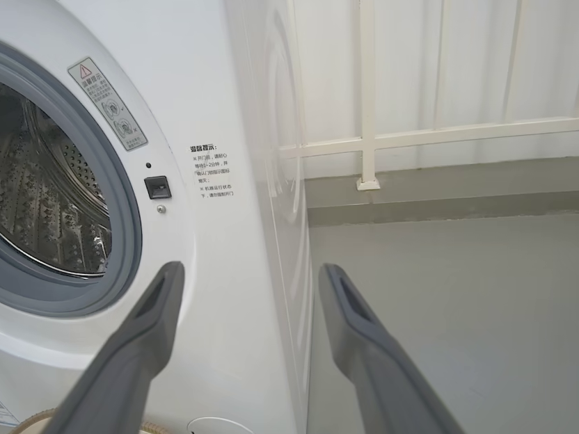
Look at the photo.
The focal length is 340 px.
### Is the surface at x=424, y=335 nearer the camera than the surface at x=136, y=330, or is it the reverse?
1. the surface at x=136, y=330
2. the surface at x=424, y=335
1.

### What depth does the camera see the surface at x=323, y=149 at?
1. 72.1 cm
2. 105.2 cm
2.

### Report the depth value at the surface at x=390, y=43.
1. 10.6 cm
2. 93.9 cm
3. 45.4 cm
4. 21.9 cm
2.

### What depth would a depth sensor at the camera report for the surface at x=355, y=95?
1. 198.9 cm
2. 99.9 cm
2.

### Tell me the distance between the camera and the surface at x=388, y=301.
1. 79.5 cm
2. 166.5 cm
1.

### Any idea how far the surface at x=323, y=149 is from the surface at x=355, y=95?
1. 10.0 cm
2. 17.3 cm
2.

### distance from camera to the surface at x=474, y=391?
1. 121.2 cm
2. 58.5 cm
2.

